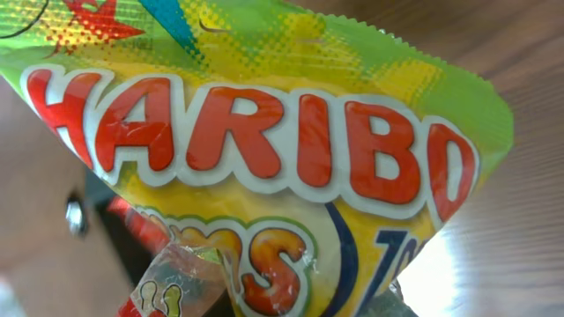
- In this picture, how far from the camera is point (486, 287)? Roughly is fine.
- Somewhere near 25cm.
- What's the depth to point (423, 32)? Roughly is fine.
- Somewhere near 21cm.
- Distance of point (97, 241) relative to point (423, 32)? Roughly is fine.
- Around 59cm.
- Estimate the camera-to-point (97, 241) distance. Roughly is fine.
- Point (97, 241) sits about 51cm away.
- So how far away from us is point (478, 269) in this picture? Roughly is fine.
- Maybe 25cm.
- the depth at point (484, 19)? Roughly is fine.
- I'd estimate 20cm.
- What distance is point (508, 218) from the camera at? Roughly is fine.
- The depth is 23cm.
